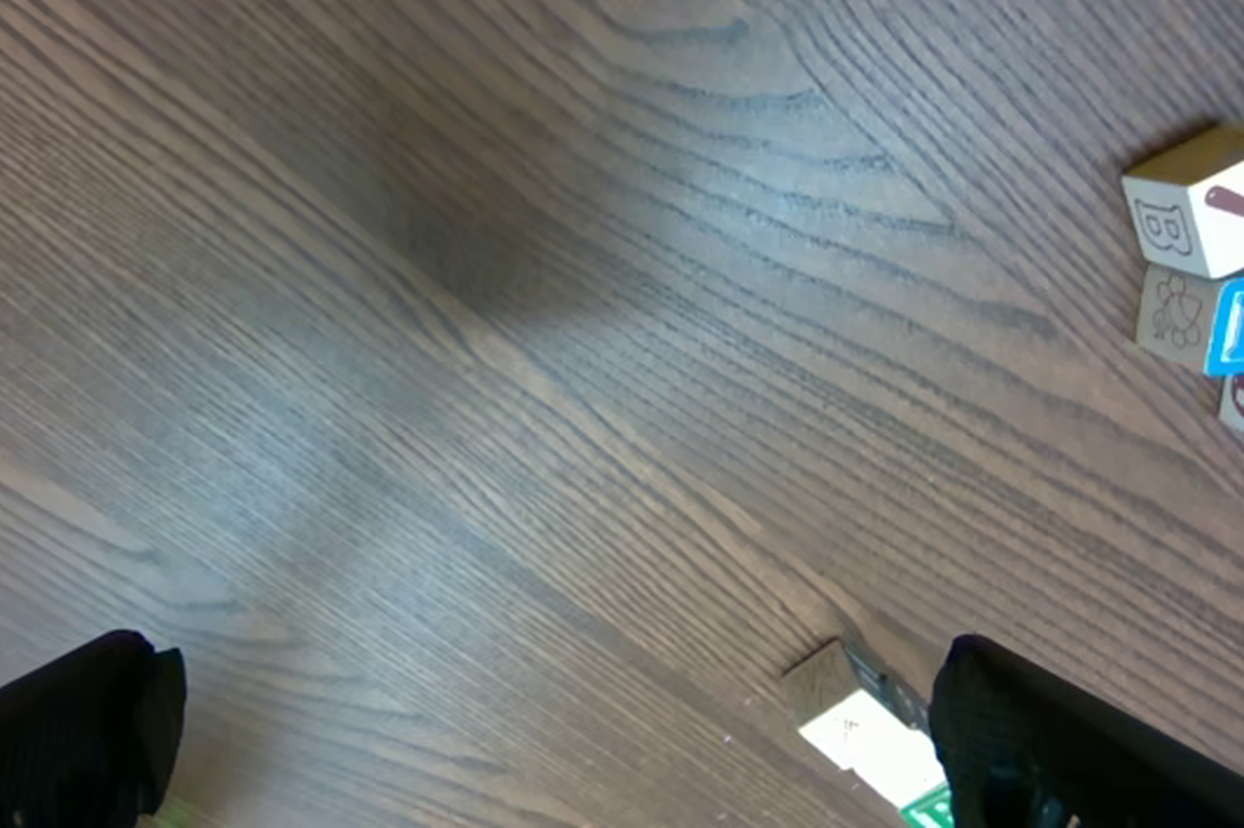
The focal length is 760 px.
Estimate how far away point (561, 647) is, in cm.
31.5
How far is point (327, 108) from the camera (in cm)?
23.7
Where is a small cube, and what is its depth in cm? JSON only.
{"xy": [1203, 187], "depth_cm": 20.6}
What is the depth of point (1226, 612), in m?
0.29
